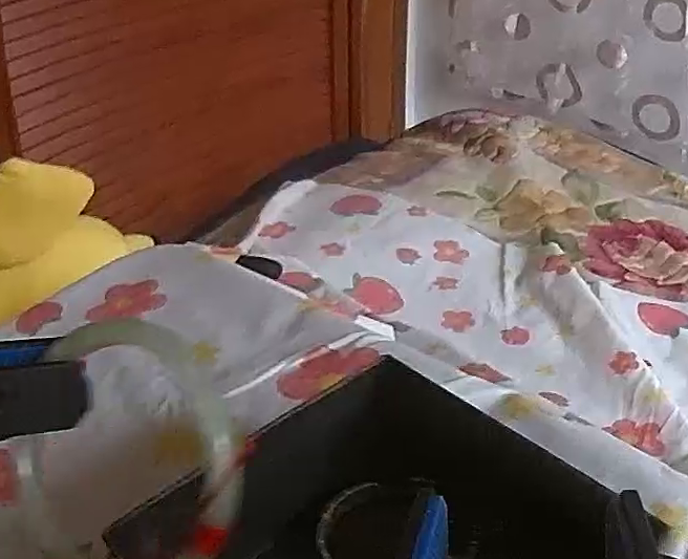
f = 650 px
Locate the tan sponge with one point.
I don't see any tan sponge in this image.
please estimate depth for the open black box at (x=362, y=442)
250 millimeters
